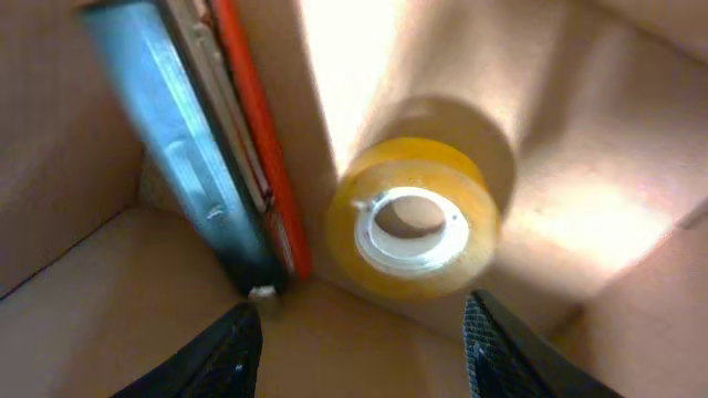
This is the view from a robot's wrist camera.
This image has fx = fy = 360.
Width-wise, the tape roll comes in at 5 cm.
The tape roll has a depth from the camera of 12 cm.
